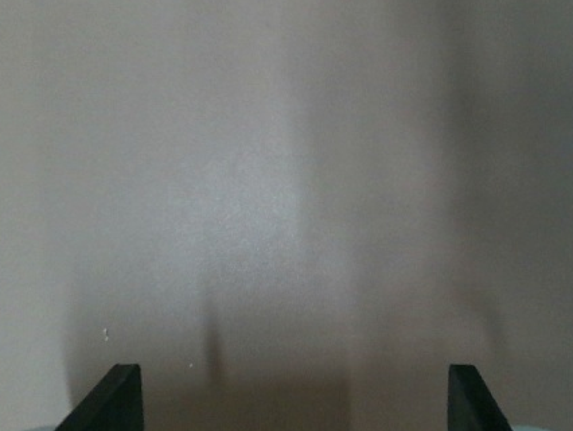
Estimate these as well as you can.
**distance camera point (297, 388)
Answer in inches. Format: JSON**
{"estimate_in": 12.6}

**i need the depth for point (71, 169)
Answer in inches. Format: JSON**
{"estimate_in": 12.7}

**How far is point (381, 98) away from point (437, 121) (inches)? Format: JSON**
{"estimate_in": 1.4}

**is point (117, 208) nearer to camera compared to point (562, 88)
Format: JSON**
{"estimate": false}

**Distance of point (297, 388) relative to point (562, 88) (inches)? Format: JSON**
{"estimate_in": 9.2}

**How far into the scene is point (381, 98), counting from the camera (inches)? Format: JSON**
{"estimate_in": 11.5}

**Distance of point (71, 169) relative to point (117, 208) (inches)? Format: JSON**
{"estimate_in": 1.4}

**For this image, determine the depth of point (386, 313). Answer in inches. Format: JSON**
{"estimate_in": 12.1}

